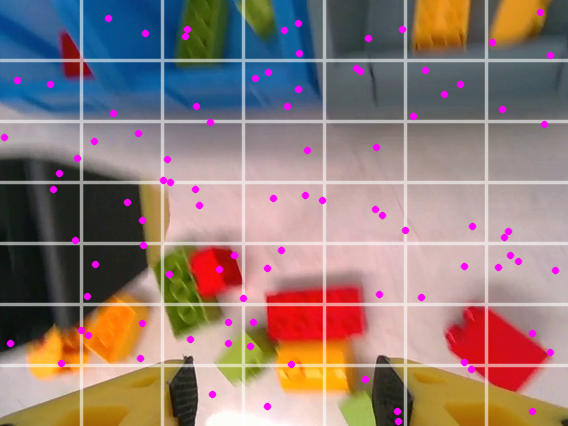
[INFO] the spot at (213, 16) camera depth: 0.329 meters
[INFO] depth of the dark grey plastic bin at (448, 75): 0.219 meters
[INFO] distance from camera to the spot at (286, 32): 0.230 meters
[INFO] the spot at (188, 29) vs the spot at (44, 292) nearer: The spot at (44, 292)
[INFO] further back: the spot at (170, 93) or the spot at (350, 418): The spot at (170, 93)
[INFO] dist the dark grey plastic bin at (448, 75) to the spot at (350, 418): 0.198 meters
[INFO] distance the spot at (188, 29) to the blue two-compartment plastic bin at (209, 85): 0.085 meters
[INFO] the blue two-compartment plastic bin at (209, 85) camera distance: 0.279 meters
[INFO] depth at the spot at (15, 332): 0.124 meters
